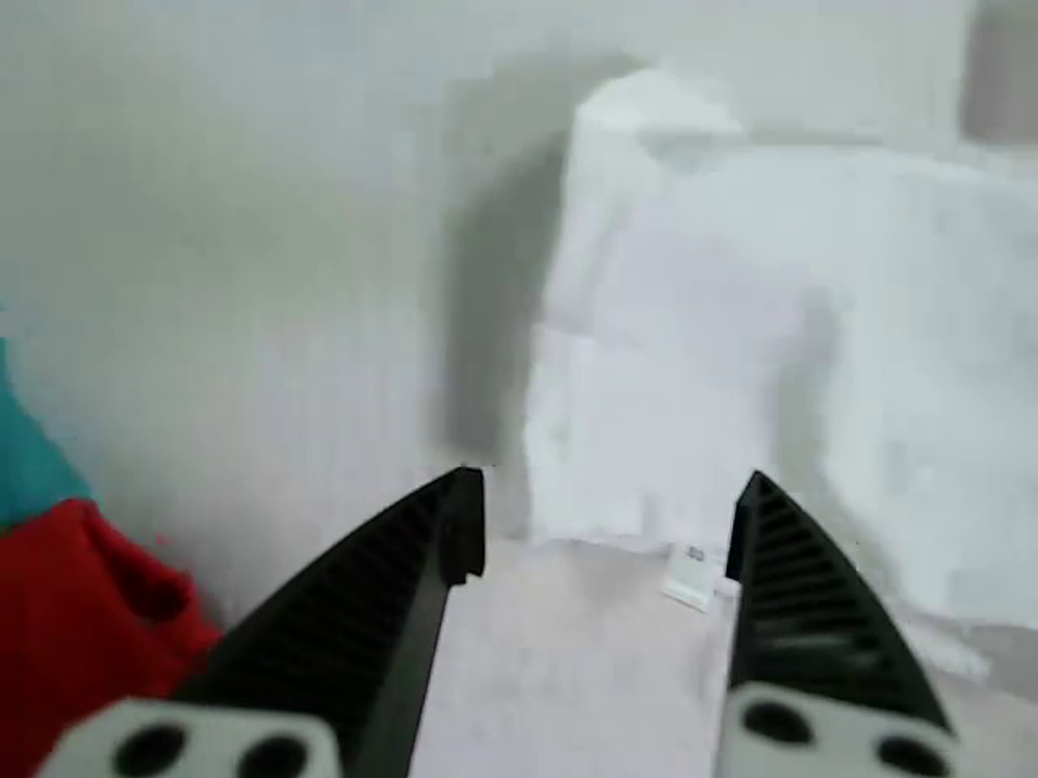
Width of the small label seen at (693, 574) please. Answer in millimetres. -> The span of the small label seen at (693, 574) from edge to edge is 14 mm.
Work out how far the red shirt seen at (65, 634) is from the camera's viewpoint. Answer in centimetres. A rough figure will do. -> From the lens, the red shirt seen at (65, 634) is about 17 cm away.
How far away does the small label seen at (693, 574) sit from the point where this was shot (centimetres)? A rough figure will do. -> The distance from the camera to the small label seen at (693, 574) is 22 cm.
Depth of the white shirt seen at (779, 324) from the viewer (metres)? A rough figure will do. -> Measured from the camera, the white shirt seen at (779, 324) is 0.21 m away.
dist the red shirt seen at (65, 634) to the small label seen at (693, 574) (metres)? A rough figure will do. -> A string stretched from the red shirt seen at (65, 634) to the small label seen at (693, 574) would measure 0.16 m.
